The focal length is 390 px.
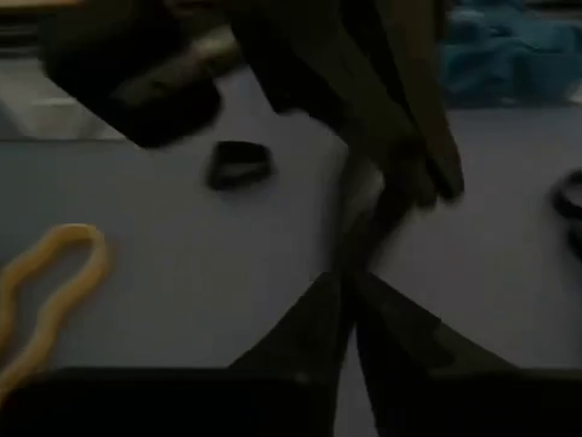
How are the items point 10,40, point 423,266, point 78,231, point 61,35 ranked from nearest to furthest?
point 61,35 < point 423,266 < point 78,231 < point 10,40

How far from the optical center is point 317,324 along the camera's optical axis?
0.07 m

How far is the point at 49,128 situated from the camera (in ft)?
1.15

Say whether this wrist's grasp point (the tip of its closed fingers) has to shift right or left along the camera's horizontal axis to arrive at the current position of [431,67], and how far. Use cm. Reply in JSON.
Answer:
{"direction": "right", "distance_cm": 2.3}

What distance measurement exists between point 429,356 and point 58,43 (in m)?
0.13

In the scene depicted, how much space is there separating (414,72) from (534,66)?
0.28 metres

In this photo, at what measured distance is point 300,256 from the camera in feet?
0.82

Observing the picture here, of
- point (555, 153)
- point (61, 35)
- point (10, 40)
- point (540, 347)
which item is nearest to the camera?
point (61, 35)

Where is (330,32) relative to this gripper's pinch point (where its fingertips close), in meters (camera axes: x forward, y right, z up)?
(0.007, -0.005, 0.074)

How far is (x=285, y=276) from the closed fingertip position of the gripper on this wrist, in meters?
0.14

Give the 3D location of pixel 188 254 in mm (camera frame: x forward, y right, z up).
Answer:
(257, -65, -23)

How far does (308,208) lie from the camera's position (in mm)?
276

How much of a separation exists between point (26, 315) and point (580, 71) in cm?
44.4

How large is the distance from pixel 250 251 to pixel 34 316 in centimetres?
12.9

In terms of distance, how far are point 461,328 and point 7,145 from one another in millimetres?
376

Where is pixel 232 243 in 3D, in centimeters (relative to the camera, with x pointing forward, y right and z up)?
(26.1, -3.8, -1.6)

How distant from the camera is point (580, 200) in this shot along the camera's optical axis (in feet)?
0.87

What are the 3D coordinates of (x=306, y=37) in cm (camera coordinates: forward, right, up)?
(11.5, 0.5, 5.3)

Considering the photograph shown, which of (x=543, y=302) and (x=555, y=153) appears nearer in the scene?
(x=543, y=302)

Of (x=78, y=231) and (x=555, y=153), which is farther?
(x=555, y=153)

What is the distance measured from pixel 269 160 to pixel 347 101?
0.18 metres

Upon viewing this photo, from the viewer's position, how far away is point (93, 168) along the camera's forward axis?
0.32m

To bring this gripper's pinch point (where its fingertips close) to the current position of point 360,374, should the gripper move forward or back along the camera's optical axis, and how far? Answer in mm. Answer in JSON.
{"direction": "forward", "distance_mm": 93}

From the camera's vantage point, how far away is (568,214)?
253 mm

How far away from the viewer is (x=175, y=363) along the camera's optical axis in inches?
8.35

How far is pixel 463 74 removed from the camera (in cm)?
32.2

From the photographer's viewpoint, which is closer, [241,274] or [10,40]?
[241,274]
